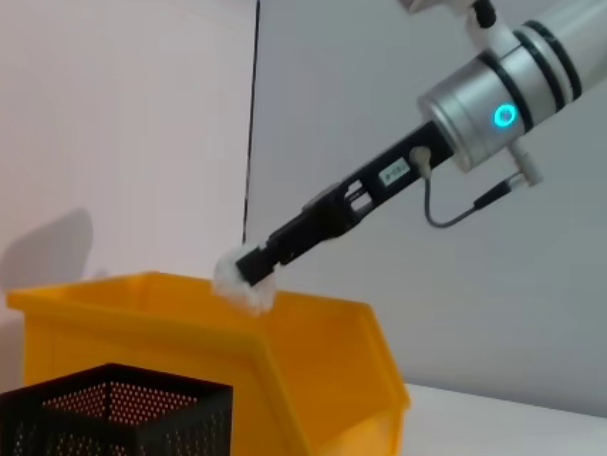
**What's the range from the camera to the surface at (276, 124)? No need to be exact.**
The surface at (276, 124) sits about 89 cm away.

**If I'm looking through this camera, how far away is the surface at (131, 242)? No need to be exact.**
Maybe 75 cm.

**Quick one: the surface at (134, 331) nearer the lens than the surface at (167, 382)? Return a boolean.**
False

**How far away does the surface at (321, 53) sit from the point where this was shot? No need to be exact.**
Maybe 86 cm.

**Say whether the surface at (86, 424) is located less than 18 cm from the camera that shot this. Return a boolean.**
False

**How far is the surface at (421, 198) from where the picture was taken? No need to be exact.**
Around 84 cm.

